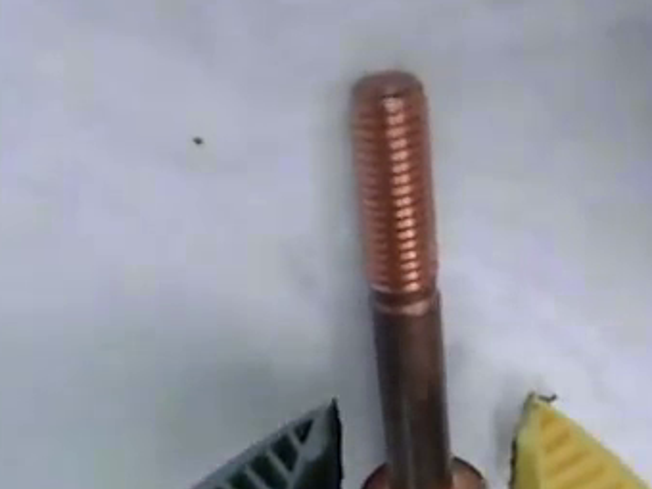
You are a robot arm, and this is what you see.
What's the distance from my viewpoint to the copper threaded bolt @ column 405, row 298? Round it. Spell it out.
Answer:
Eleven centimetres.
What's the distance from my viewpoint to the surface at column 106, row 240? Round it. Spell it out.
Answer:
Eleven centimetres.
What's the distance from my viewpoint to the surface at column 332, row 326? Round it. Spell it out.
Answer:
Twelve centimetres.
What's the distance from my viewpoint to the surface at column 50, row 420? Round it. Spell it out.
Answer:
Thirteen centimetres.
